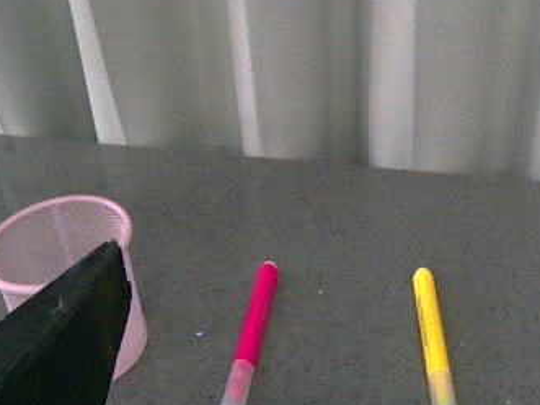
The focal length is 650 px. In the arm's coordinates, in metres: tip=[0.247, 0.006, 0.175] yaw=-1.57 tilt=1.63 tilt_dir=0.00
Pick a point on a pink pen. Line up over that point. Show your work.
Pink pen: pixel (248, 351)
Going straight down, the gripper lands: below the image
Error right in the image ≈ -0.071 m
Error up in the image ≈ 0.248 m
Image right, in the arm's axes = (cos(yaw), sin(yaw)) = (cos(-1.57), sin(-1.57)) = (0.001, -1.000)
Image up, in the arm's axes = (-sin(yaw), cos(yaw)) = (1.000, 0.001)
Move = error right · image right + error up · image up = -0.071 · (0.001, -1.000) + 0.248 · (1.000, 0.001) = (0.248, 0.071) m
Goal = tip + move = (0.247, 0.006) + (0.248, 0.071) = (0.495, 0.077) m
Length of the move = √(0.248² + 0.071²) = 0.258 m
Lined up before moving (within 0.02 m)? 0.258 ≥ 0.02, so no
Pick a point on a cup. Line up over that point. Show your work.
Cup: pixel (53, 234)
Going straight down, the gripper lands: below the image
Error right in the image ≈ -0.204 m
Error up in the image ≈ 0.282 m
Image right, in the arm's axes = (cos(yaw), sin(yaw)) = (cos(-1.57), sin(-1.57)) = (0.001, -1.000)
Image up, in the arm's axes = (-sin(yaw), cos(yaw)) = (1.000, 0.001)
Move = error right · image right + error up · image up = -0.204 · (0.001, -1.000) + 0.282 · (1.000, 0.001) = (0.282, 0.204) m
Goal = tip + move = (0.247, 0.006) + (0.282, 0.204) = (0.529, 0.210) m
Length of the move = √(0.282² + 0.204²) = 0.348 m
Lined up before moving (within 0.02 m)? 0.348 ≥ 0.02, so no
